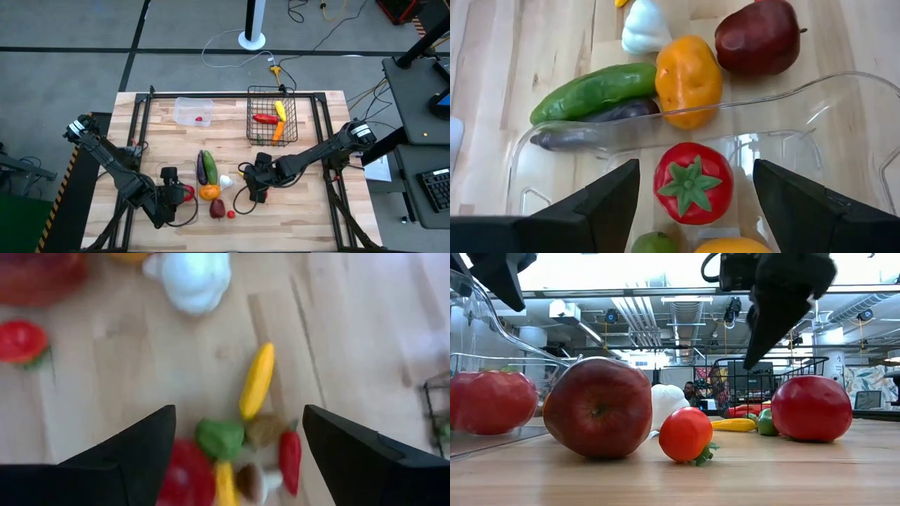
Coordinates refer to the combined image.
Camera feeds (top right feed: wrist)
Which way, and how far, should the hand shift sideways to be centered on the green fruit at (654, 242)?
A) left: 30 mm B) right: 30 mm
A
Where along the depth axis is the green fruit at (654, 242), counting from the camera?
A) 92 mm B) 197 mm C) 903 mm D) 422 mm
B
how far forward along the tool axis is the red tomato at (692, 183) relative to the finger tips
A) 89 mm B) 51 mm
B
